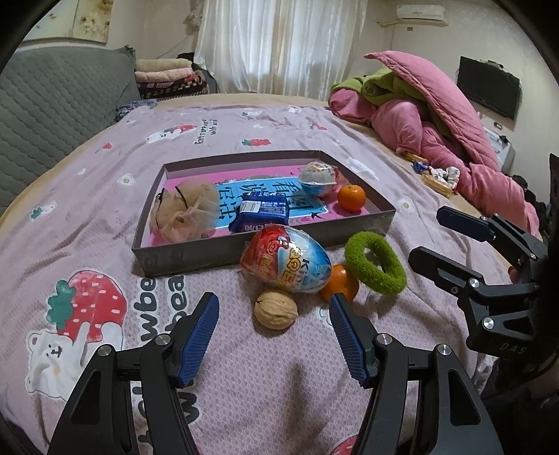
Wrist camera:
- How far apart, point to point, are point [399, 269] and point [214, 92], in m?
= 2.73
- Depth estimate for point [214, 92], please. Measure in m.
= 2.07
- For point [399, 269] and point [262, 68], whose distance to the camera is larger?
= point [262, 68]
